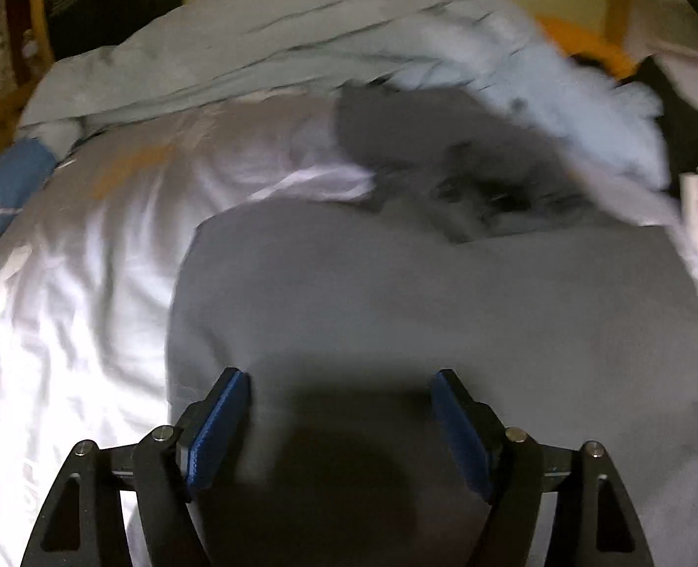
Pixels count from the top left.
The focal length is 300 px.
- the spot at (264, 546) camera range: 7.5 cm.
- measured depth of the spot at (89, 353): 14.3 cm.
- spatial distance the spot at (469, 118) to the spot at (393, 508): 24.8 cm.
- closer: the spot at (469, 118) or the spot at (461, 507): The spot at (461, 507).
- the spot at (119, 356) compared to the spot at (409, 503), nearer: The spot at (409, 503).
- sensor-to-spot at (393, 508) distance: 8.7 cm.
